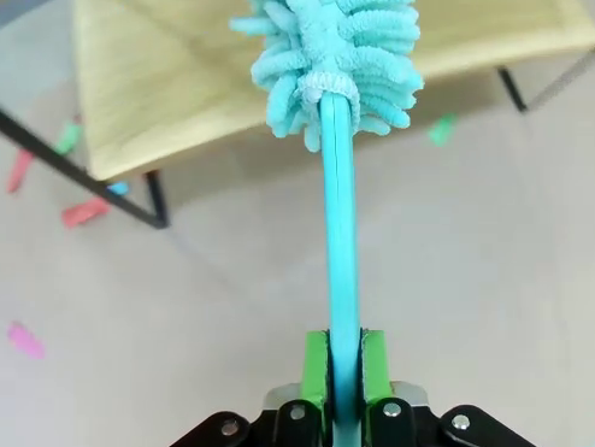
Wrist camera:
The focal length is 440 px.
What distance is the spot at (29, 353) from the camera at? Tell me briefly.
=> It's 385 millimetres away.
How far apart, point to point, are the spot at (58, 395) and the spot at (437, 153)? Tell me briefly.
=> Roughly 463 millimetres in a straight line.
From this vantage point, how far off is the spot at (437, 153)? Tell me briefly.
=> Roughly 426 millimetres from the viewpoint.
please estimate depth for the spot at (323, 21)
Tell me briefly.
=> Its depth is about 127 millimetres.
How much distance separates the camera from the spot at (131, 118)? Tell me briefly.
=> Close to 259 millimetres.
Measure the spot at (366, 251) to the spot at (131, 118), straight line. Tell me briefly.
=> They're about 245 millimetres apart.
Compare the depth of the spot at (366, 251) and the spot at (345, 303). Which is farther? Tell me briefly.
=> Probably the spot at (366, 251).
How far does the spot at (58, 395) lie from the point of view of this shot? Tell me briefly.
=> About 378 millimetres from the camera.
